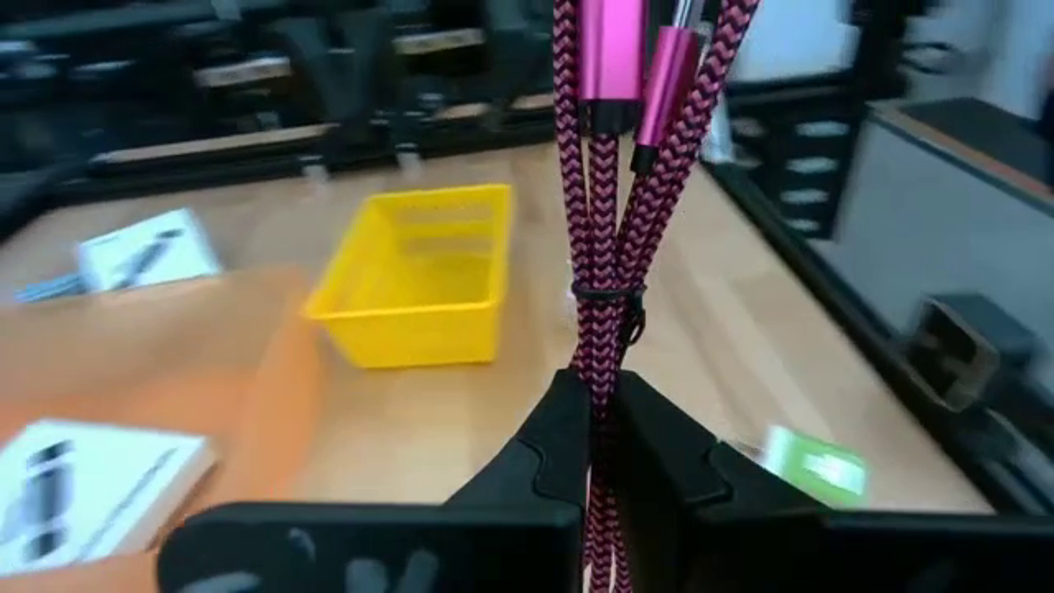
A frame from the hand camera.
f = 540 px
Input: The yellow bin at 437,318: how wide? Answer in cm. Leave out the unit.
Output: 11.6
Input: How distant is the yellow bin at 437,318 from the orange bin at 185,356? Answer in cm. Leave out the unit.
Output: 18.6
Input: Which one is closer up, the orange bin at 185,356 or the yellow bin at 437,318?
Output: yellow bin
